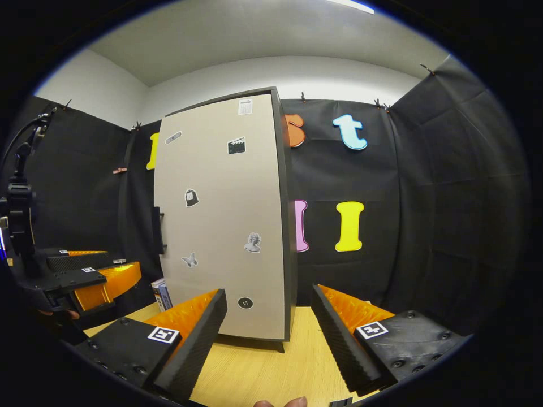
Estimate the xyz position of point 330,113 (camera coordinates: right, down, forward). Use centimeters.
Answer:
(31.2, -53.0, 80.4)

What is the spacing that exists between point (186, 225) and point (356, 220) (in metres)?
0.72

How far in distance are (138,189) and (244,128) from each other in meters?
0.98

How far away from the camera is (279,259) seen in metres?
0.33

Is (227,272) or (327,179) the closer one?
(227,272)

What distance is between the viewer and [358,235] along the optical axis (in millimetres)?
777

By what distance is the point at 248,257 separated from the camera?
13.50 inches

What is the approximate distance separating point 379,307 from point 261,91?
1.22m

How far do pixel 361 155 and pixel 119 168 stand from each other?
1.49 meters

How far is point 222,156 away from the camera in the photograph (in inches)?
14.21

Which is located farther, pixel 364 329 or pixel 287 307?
pixel 287 307

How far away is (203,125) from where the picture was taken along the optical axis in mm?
375

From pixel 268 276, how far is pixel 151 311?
2.045 ft

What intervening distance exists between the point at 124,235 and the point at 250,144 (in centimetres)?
112.4

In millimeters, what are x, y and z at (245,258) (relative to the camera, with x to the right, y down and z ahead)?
(-52, 124, 344)

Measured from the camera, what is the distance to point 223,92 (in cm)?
107.0

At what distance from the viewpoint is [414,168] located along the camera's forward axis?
2.025ft

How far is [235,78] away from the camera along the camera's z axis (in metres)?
1.08

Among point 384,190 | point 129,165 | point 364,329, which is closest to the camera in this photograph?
point 364,329

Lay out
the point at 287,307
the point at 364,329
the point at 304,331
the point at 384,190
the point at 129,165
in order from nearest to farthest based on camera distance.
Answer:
the point at 364,329 → the point at 287,307 → the point at 304,331 → the point at 384,190 → the point at 129,165

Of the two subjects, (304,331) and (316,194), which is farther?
(316,194)

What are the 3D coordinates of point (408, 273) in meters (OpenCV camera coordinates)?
(0.637, 0.355, 0.596)

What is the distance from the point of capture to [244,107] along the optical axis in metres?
0.36
